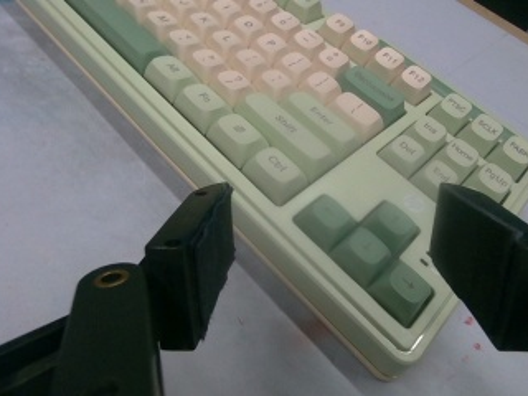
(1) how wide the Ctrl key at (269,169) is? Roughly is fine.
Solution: Just about 22 millimetres.
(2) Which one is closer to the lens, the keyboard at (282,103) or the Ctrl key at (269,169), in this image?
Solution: The Ctrl key, by the look of it.
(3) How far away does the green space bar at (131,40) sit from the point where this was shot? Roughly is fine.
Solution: I'd estimate 170 millimetres.
